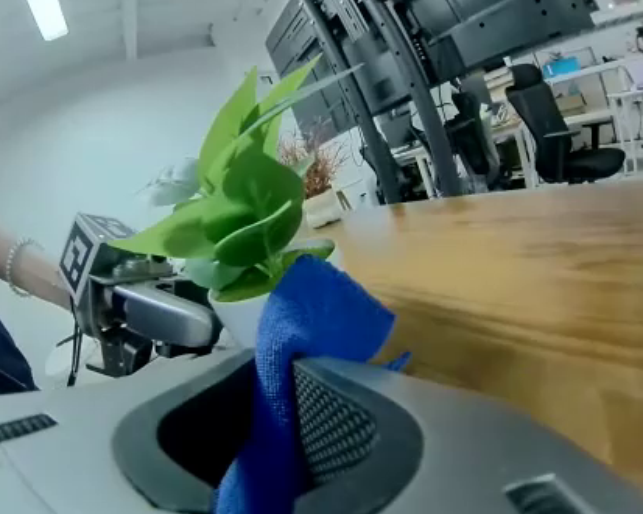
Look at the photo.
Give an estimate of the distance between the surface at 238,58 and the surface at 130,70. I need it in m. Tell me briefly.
Best guess: 1.088m.
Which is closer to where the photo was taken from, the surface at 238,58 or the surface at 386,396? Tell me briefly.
Going with the surface at 386,396.
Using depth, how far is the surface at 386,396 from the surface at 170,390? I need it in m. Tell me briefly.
0.070m or so.
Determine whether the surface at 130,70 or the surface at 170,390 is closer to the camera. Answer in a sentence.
I'd say the surface at 170,390.
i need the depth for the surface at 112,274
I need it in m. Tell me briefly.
Depth: 0.153m.
